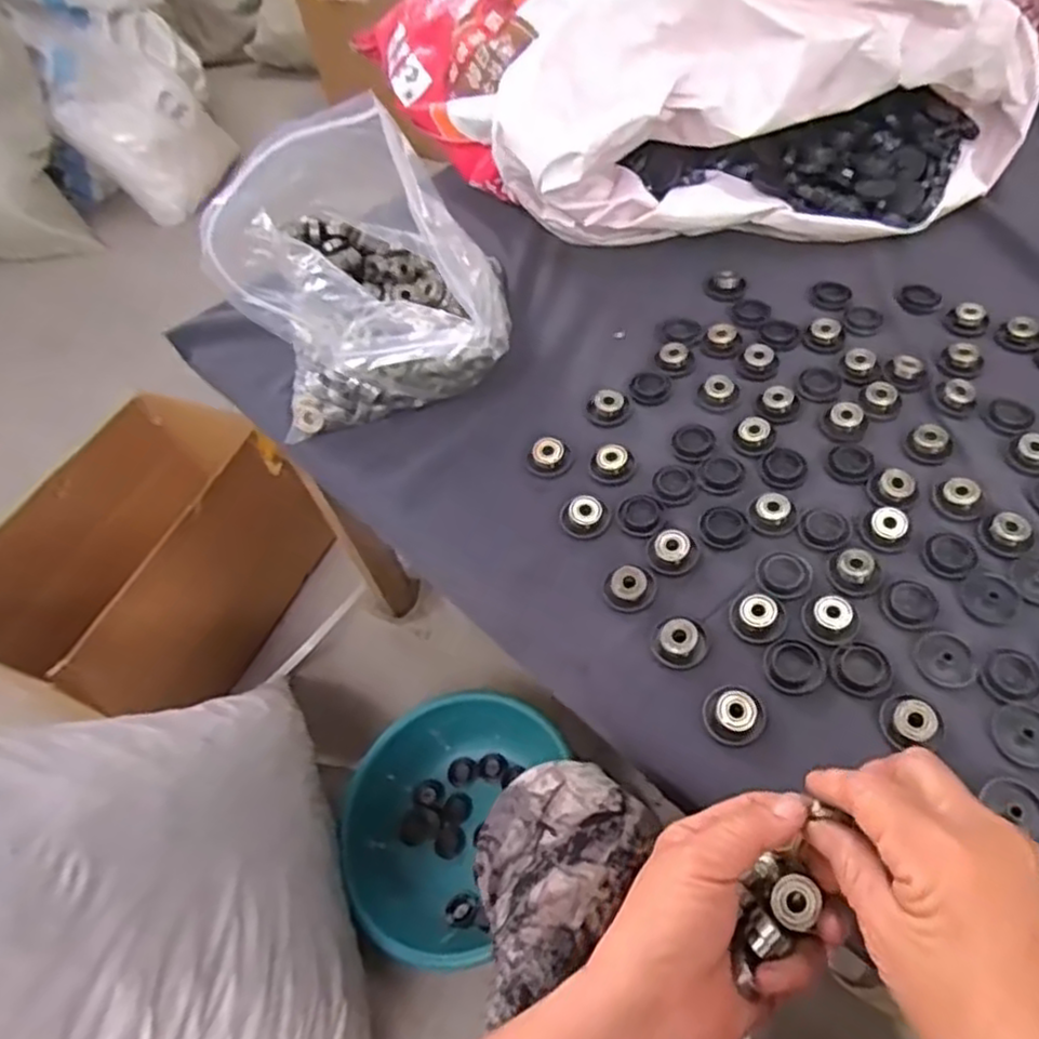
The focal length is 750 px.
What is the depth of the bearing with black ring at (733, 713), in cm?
41.9
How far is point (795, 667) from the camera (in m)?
0.43
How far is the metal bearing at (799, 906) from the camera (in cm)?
32.2
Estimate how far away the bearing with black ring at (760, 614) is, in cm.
45.2
